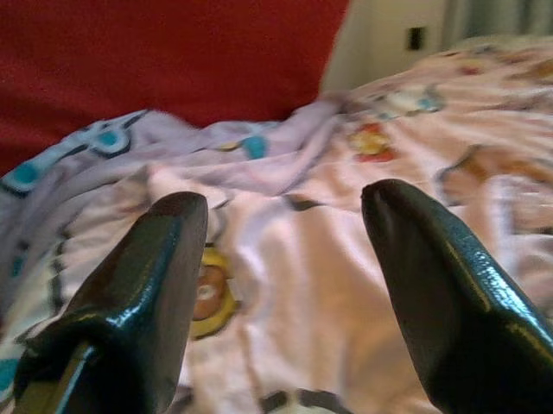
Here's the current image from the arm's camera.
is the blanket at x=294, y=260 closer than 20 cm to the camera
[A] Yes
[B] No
B
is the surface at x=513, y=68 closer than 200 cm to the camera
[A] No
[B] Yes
B
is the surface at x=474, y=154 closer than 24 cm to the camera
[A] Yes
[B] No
B
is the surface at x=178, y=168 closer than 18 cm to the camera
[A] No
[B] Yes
A
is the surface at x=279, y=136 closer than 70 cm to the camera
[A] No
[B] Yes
B
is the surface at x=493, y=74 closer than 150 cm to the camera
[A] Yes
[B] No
A
